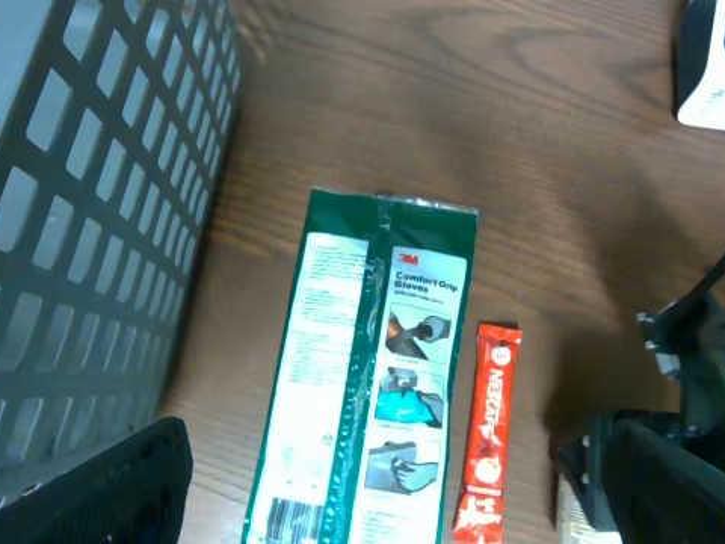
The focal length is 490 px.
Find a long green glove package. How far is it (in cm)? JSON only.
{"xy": [351, 470], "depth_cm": 34.3}
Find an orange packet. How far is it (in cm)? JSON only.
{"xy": [505, 340], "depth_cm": 37.9}
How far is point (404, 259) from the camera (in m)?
0.39
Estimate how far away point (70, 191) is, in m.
0.18
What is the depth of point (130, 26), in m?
0.20
